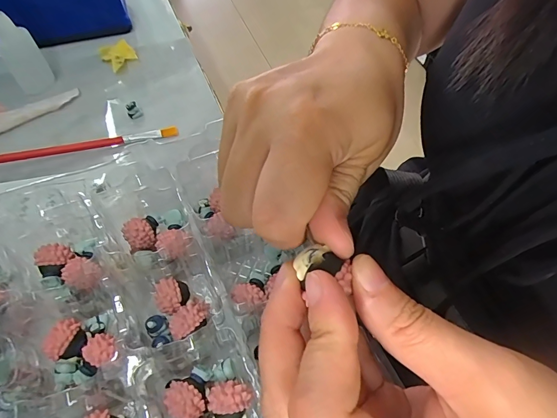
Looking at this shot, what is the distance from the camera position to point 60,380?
177 millimetres

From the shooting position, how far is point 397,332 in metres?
0.106

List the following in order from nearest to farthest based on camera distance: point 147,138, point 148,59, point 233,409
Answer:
1. point 233,409
2. point 147,138
3. point 148,59

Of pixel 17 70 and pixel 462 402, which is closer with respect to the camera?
pixel 462 402

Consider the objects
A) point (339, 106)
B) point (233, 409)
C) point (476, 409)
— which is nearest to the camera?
point (476, 409)

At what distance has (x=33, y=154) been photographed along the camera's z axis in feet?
0.939

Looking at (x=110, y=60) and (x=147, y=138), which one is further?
(x=110, y=60)

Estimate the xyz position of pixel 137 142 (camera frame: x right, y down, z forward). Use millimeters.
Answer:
(-120, -57, 306)

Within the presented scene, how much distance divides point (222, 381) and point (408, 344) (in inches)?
4.27

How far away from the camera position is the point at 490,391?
0.092 meters

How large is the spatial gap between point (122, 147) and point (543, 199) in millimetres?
291

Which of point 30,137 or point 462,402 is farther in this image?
point 30,137

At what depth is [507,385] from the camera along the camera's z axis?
91mm

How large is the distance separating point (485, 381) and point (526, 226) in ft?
0.216

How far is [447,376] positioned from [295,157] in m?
0.077

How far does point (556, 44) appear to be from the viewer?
0.125m

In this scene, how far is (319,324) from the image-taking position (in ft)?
0.326

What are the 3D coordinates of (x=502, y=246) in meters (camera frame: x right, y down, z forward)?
(0.086, 0.014, 0.139)

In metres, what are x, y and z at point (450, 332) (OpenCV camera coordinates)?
(0.049, 0.035, 0.102)

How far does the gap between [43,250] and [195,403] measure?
0.123 meters

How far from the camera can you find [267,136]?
126 millimetres

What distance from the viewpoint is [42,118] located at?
0.323 meters

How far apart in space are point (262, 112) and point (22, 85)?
331 mm
